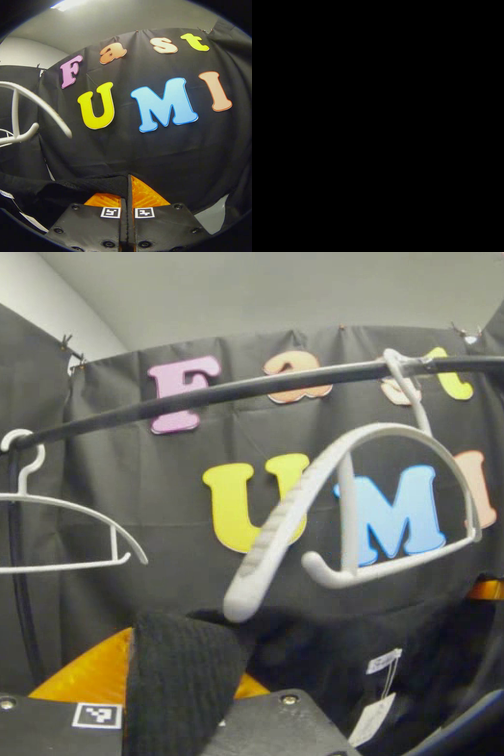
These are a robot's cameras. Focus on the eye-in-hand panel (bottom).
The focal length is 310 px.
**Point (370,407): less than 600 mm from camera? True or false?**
false

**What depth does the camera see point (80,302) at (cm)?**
Roughly 169.9 cm from the viewpoint.

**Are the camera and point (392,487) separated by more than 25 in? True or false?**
true

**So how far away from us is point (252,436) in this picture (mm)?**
About 1044 mm from the camera.

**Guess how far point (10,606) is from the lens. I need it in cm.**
About 66.5 cm.

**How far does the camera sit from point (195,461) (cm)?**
Around 104.6 cm.

